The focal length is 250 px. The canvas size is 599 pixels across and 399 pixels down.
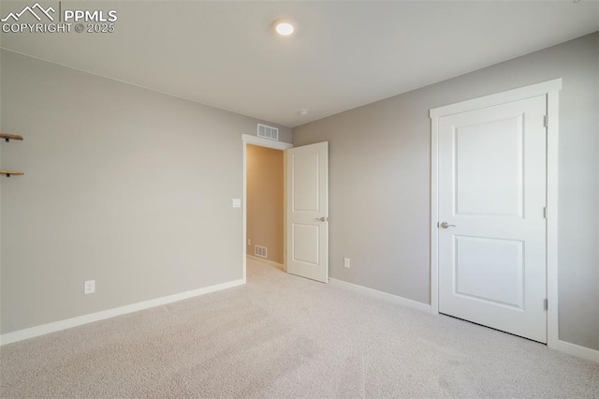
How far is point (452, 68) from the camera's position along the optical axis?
2.42 m

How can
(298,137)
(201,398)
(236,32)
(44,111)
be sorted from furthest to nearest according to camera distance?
(298,137) → (44,111) → (236,32) → (201,398)

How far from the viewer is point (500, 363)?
1863mm

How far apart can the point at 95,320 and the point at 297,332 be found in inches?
79.7

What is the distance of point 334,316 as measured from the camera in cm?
265

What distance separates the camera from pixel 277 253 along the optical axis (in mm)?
4625

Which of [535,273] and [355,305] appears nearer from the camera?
[535,273]

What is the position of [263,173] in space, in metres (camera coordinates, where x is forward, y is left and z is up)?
(4.95, 0.71, 0.51)

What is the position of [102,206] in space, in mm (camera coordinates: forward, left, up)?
(2545, 2010, -72)

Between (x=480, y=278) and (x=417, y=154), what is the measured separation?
142 cm

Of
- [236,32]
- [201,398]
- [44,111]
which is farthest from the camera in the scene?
[44,111]

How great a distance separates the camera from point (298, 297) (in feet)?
10.4

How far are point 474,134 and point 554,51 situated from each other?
798mm

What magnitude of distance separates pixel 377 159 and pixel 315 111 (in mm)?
1152

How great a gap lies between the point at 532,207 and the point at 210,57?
312 cm

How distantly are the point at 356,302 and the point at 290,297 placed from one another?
0.81 metres

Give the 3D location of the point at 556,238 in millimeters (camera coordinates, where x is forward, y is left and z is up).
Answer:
(2057, -2118, -320)

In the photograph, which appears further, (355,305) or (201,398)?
(355,305)

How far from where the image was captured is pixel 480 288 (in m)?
2.45

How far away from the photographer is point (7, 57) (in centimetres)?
210

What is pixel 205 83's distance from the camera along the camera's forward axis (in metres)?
2.72

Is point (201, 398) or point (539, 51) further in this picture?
point (539, 51)

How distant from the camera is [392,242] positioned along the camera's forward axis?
306cm
